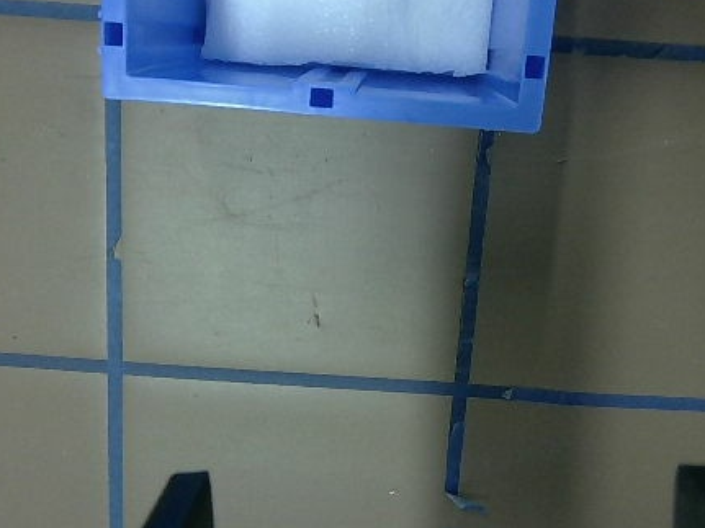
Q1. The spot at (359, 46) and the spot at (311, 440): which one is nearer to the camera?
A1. the spot at (359, 46)

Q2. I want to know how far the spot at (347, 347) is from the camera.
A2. about 0.516 m

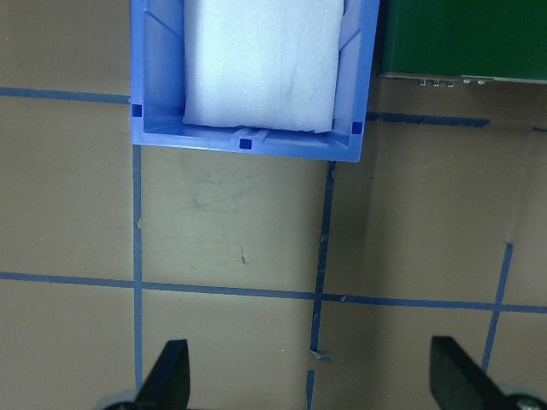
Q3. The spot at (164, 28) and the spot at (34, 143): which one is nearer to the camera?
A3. the spot at (164, 28)

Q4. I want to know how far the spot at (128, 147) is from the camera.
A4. about 0.473 m

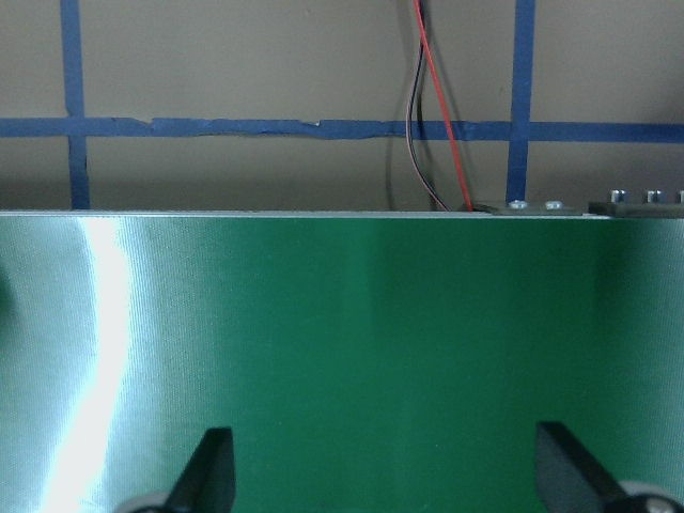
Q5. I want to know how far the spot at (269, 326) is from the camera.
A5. about 0.206 m

